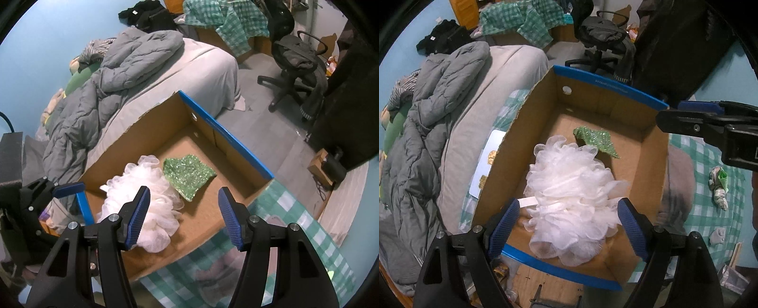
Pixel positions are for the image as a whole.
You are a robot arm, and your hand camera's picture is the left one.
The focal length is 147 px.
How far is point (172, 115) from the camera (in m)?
0.30
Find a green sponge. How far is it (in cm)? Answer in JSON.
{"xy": [188, 173], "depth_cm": 25.9}
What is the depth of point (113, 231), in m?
0.06
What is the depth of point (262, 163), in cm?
17.2
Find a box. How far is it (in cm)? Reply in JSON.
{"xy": [133, 132], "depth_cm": 26.6}
